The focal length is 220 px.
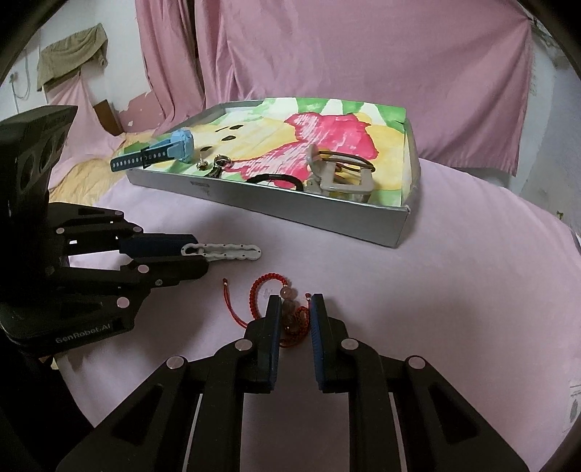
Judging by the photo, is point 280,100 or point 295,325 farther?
point 280,100

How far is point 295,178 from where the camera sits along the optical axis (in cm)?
19.6

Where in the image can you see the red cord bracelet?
(291, 316)

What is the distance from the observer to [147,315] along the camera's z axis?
0.406ft

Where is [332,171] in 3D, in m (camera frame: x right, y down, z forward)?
(0.028, -0.051, 0.149)

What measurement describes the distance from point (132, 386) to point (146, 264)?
8.0cm

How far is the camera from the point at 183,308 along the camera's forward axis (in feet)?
0.419

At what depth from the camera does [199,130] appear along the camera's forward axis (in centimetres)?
32.9

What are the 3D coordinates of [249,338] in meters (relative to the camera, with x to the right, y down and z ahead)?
(-0.017, 0.037, 0.082)

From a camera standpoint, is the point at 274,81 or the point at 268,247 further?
the point at 274,81

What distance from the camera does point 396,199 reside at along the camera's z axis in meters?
0.173

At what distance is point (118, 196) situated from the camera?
22.8cm

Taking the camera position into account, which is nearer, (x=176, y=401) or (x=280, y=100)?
(x=176, y=401)

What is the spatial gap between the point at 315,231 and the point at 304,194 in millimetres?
34

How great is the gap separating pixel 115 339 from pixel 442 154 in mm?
1073

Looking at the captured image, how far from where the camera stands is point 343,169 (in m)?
0.206

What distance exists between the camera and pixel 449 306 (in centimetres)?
11.4

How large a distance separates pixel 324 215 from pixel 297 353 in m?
0.088
